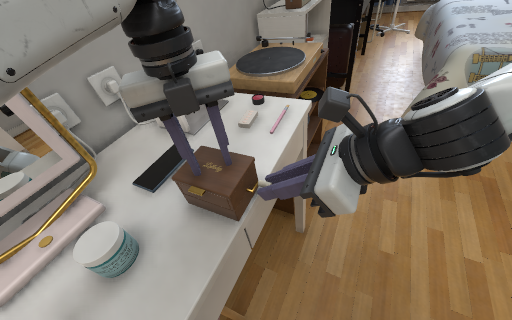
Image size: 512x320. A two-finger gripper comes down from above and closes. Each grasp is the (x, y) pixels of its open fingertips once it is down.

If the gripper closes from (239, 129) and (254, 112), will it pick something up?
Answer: Yes

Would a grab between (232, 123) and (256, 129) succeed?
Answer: Yes

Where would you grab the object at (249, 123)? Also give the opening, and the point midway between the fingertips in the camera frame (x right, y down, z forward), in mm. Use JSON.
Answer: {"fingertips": [[235, 123], [263, 113]], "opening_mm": 87, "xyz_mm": [-19, -119, 622]}

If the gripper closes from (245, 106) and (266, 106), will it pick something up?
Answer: No

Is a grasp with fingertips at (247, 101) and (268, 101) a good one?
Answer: Yes

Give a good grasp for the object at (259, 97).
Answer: [[249, 102], [267, 99]]

